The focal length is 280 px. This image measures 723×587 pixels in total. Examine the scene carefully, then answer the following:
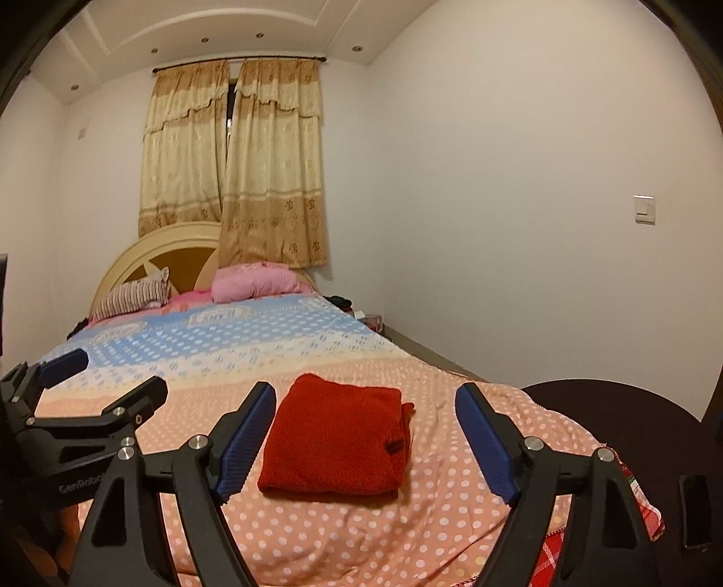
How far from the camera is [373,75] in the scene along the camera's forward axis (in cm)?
183.2

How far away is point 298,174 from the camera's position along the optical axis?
1.932 metres

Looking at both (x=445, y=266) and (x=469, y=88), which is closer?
(x=469, y=88)

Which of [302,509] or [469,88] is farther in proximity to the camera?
[469,88]

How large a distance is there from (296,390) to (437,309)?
4.655ft

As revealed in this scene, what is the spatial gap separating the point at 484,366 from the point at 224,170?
2.231 meters

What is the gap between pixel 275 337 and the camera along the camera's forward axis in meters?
0.915

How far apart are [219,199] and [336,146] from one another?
1.054 meters

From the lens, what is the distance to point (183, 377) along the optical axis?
0.621 metres

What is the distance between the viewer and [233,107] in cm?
158.3

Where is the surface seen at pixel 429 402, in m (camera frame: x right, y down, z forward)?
(0.131, 0.183, 0.523)

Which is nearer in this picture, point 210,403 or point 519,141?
point 210,403

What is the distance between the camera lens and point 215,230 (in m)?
1.778

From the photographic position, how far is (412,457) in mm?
371

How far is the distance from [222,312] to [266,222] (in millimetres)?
932

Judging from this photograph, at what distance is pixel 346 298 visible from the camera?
235.9cm

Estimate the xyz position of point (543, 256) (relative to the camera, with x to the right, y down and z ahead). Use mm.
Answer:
(772, -232, 1000)

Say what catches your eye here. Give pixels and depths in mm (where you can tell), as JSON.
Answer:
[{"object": "red garment", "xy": [339, 438], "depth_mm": 364}, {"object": "pink pillow", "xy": [253, 282], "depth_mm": 1543}, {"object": "pink dotted bedspread", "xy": [316, 533], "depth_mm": 242}, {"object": "phone", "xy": [696, 510]}, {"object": "striped pillow", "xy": [131, 296], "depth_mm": 1380}, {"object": "headboard", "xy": [136, 258], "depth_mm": 1551}]
